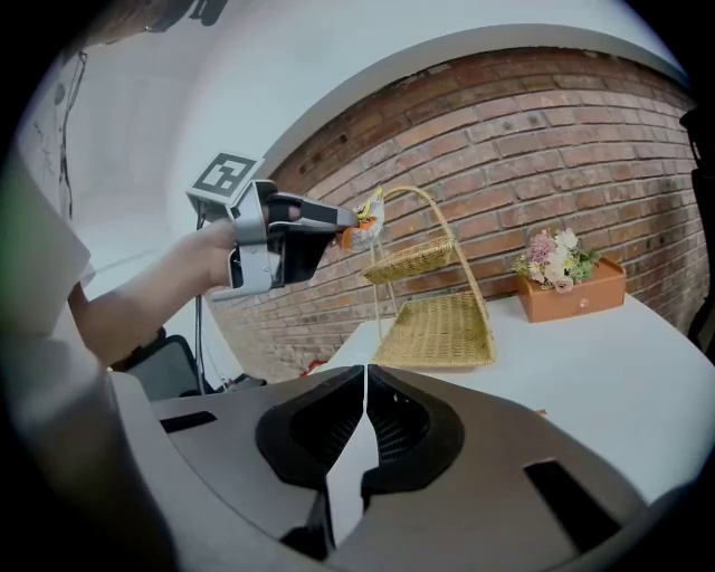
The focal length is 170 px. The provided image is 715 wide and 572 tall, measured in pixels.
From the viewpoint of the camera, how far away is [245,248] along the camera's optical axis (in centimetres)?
14.0

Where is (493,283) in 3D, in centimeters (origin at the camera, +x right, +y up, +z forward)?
(35.7, 0.3, 41.0)

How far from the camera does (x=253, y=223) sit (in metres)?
0.129

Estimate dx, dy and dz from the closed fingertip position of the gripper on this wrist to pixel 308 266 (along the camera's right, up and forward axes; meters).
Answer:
(-0.067, 0.076, 0.105)

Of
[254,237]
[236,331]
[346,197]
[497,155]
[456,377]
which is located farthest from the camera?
[236,331]

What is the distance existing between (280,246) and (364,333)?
43.2 cm

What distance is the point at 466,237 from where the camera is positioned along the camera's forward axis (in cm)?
40.7

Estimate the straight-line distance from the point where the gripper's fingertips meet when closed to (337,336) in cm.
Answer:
67.8

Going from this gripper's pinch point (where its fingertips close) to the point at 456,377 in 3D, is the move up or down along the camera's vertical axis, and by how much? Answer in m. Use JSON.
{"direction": "down", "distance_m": 0.111}

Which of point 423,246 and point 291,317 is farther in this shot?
point 291,317

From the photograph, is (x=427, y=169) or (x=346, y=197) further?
(x=346, y=197)

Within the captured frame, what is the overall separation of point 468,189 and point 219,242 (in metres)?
0.513

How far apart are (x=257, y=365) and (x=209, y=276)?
1.861 metres

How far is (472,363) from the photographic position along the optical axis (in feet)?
0.693

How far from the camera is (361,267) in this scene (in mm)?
576

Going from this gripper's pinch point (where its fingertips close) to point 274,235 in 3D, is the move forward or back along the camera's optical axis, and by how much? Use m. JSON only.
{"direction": "forward", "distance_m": 0.062}

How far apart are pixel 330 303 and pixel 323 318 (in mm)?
103

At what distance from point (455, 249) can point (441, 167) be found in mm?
282

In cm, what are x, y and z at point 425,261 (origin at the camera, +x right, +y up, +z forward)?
(8.6, 3.2, 23.6)

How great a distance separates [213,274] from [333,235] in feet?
0.472

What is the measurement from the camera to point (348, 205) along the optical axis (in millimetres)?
520

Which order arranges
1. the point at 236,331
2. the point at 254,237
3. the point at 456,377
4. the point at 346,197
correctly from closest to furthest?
1. the point at 254,237
2. the point at 456,377
3. the point at 346,197
4. the point at 236,331

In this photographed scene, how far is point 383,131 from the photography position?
0.391 meters

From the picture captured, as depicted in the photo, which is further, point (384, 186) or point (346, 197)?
point (346, 197)

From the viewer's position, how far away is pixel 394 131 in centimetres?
38.0

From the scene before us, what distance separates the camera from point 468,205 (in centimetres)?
37.7

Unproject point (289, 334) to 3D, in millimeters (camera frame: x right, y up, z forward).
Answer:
(-451, -299, 930)
